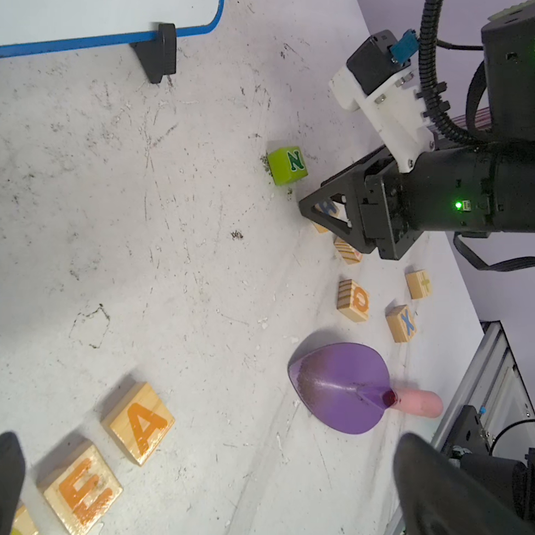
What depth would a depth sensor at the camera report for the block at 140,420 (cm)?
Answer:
20.8 centimeters
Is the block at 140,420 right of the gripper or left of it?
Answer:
left
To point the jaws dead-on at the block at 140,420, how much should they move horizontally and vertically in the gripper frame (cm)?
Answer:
left: 4.1 centimeters, down: 8.8 centimeters
